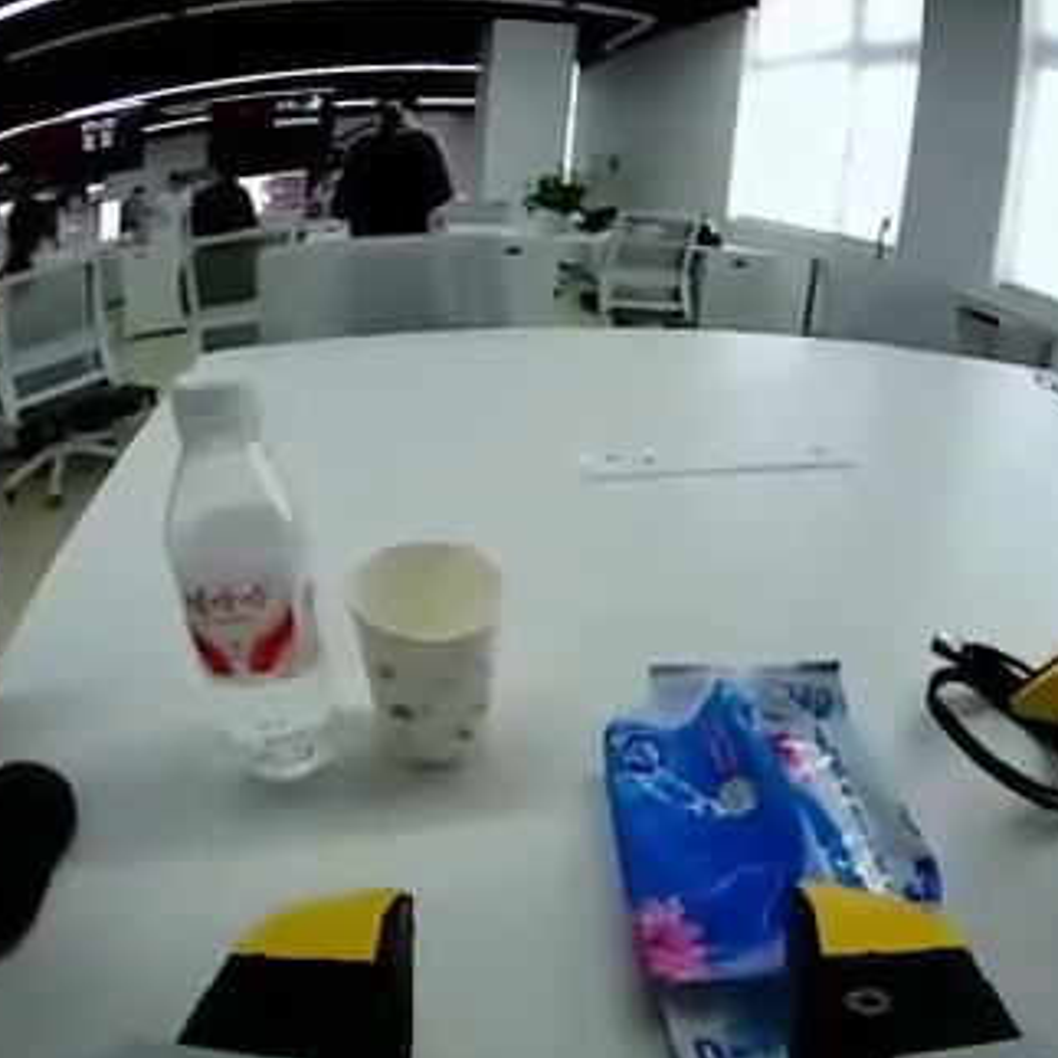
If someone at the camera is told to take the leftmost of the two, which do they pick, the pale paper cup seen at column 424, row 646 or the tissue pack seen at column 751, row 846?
the pale paper cup
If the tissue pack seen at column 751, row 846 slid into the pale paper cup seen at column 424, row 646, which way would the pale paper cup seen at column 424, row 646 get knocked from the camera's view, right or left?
left
